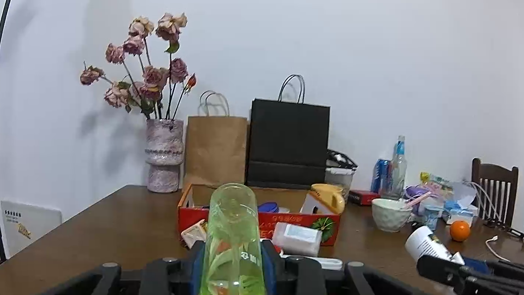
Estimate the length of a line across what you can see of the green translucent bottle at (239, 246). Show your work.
Physical size ≈ 2.8 cm
Endpoints: (205, 246), (260, 247)
Size in the image = √((260 − 205)² + (247 − 246)²) = 55 px
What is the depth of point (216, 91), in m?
0.936
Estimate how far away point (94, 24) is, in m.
0.886
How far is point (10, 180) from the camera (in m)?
1.001
